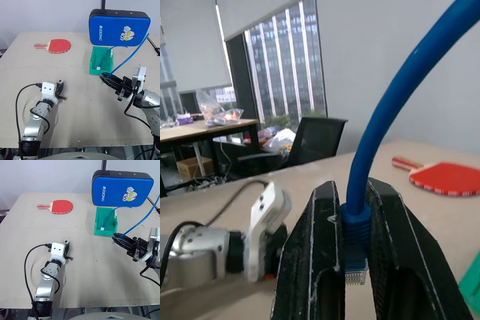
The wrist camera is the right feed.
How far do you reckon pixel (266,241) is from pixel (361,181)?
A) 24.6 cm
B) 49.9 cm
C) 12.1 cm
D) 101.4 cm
A
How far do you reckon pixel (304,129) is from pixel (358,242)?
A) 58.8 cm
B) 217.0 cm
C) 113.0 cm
C
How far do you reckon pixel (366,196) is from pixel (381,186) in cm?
0.6 cm.
